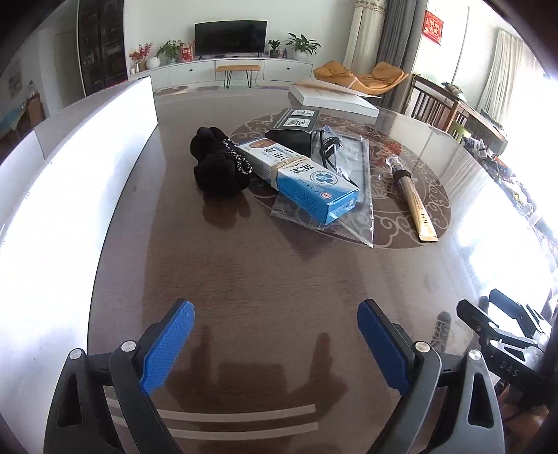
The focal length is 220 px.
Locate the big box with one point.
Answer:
(70, 195)

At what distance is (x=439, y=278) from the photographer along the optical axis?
17.4 cm

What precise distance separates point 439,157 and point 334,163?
36.5 centimetres

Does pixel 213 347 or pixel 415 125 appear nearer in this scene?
pixel 213 347

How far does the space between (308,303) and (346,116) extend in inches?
17.03

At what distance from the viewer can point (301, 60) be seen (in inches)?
78.92

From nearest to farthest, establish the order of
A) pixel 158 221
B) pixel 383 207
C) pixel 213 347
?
pixel 213 347
pixel 158 221
pixel 383 207

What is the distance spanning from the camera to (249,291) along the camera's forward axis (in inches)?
6.06

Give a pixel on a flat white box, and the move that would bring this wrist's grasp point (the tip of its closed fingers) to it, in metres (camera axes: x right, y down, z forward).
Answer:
(331, 97), offset (0.140, -0.379, 0.284)

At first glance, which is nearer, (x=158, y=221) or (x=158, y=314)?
(x=158, y=314)

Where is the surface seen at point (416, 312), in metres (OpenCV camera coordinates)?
(0.126, 0.061, 0.152)

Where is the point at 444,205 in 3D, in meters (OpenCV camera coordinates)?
(0.266, -0.057, 0.252)

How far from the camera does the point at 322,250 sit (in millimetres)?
181

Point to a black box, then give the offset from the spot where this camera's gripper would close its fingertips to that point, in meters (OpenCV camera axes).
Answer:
[296, 129], offset (0.028, -0.169, 0.100)

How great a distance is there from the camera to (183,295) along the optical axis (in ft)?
0.480

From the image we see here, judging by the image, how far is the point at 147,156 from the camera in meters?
0.250

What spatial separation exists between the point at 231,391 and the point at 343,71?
2.425m

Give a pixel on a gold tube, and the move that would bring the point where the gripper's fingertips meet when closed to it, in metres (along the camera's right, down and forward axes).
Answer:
(414,198), offset (0.177, -0.090, 0.092)

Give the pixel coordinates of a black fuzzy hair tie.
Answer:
(215, 164)

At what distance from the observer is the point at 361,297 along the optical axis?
158 mm

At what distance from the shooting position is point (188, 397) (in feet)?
0.342

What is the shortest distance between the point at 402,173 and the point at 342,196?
0.502 feet

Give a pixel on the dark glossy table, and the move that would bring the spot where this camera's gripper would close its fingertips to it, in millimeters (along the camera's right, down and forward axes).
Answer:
[243, 279], offset (-22, -7, 29)
